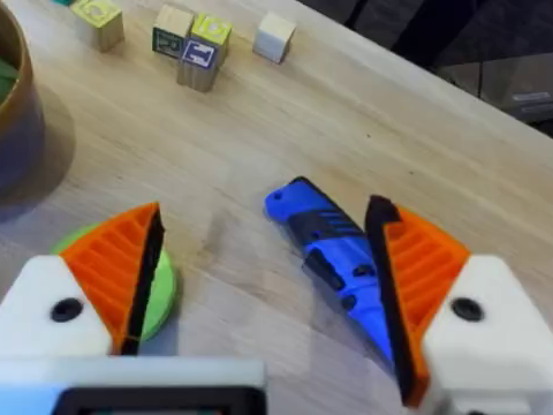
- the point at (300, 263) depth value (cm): 34
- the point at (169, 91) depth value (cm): 38
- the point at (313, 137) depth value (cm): 40
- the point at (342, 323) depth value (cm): 33
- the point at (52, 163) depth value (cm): 33
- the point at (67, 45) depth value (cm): 38
